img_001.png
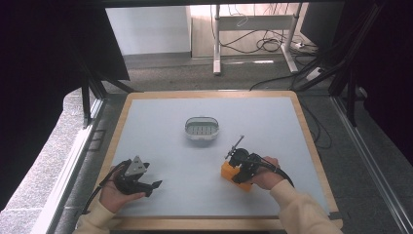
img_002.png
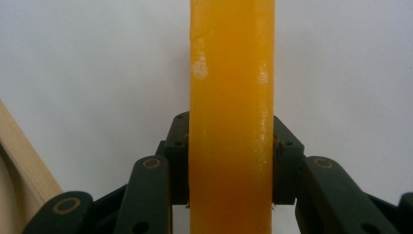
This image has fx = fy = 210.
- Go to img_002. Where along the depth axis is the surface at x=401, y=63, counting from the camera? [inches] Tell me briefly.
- Somewhere near 5.2 inches.
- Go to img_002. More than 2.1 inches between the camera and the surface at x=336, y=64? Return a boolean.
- True
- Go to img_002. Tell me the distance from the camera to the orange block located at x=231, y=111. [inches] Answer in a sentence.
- The depth is 2.2 inches.
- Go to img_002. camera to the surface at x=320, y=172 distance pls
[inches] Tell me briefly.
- 2.6 inches from the camera.
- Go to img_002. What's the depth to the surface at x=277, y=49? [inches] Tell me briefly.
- Roughly 5.2 inches.
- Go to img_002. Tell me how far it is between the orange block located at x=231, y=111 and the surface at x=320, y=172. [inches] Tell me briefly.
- Close to 1.4 inches.
